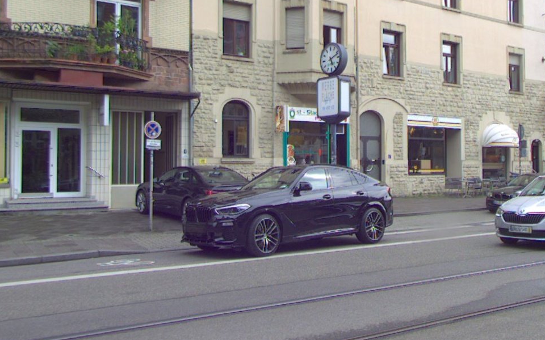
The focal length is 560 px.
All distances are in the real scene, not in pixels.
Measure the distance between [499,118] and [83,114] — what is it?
2044 cm

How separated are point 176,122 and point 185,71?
168 cm

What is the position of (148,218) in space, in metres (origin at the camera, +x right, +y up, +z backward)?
(-3.17, -1.19, -14.55)

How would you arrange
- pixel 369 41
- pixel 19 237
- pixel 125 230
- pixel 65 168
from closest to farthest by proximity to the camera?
pixel 19 237 < pixel 125 230 < pixel 65 168 < pixel 369 41

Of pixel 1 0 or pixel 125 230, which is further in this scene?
pixel 1 0

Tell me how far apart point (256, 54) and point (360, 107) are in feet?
17.4

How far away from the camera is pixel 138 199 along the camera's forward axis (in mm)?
16803

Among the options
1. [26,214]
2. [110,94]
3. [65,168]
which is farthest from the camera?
[65,168]

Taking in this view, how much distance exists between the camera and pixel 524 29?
29323mm

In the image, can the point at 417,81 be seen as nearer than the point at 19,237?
No

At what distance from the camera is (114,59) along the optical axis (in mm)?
18138

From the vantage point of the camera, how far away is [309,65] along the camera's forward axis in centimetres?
2045

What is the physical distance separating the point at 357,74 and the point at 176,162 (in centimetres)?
871

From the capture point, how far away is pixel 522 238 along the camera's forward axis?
37.8 ft

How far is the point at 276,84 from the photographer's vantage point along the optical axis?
20.9m

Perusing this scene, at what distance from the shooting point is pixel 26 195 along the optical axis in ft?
53.4

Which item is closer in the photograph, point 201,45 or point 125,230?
point 125,230

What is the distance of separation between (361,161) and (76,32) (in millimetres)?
12373

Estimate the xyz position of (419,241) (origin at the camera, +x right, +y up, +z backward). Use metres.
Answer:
(3.00, -1.39, -11.32)

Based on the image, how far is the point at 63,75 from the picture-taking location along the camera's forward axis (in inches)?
636

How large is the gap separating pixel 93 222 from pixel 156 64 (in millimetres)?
6688

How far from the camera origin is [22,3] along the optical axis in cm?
1642

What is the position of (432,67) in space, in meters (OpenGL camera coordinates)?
(7.44, 4.59, -25.54)
